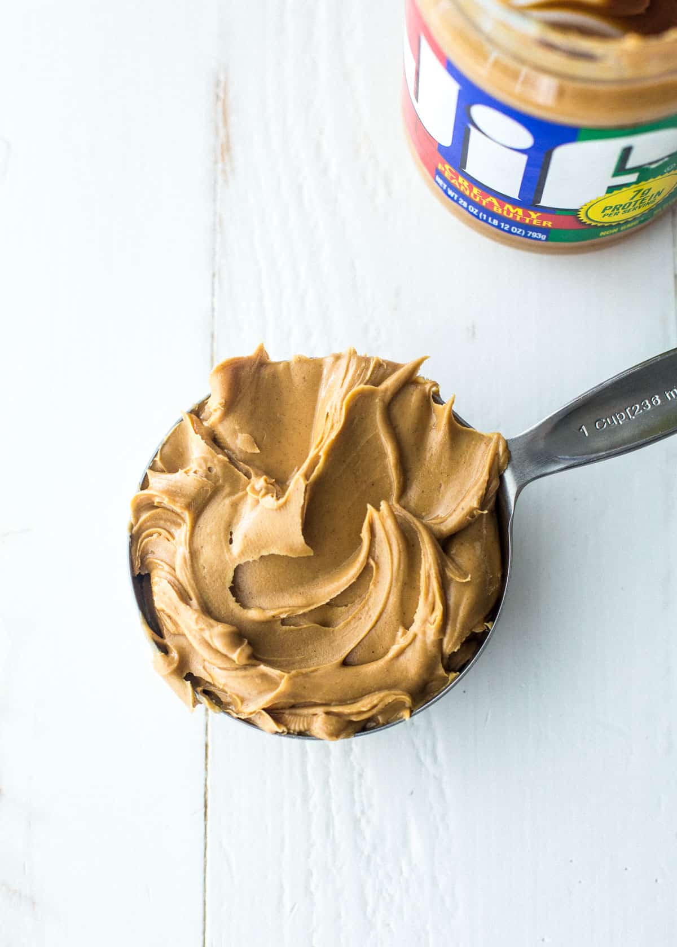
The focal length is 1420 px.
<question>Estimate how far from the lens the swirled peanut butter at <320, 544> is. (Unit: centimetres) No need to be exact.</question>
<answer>About 31 centimetres.</answer>
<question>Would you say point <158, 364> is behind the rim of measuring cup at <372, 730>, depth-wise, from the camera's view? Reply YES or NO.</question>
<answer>YES.</answer>
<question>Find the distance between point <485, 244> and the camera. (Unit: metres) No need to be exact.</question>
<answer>It's about 0.35 metres away.</answer>
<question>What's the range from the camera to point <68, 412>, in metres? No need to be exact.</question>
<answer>Roughly 0.36 metres from the viewpoint.</answer>
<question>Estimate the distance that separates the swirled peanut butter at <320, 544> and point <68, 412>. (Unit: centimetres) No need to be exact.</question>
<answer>My estimate is 9 centimetres.</answer>
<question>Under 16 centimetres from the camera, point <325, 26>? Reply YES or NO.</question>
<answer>NO.</answer>
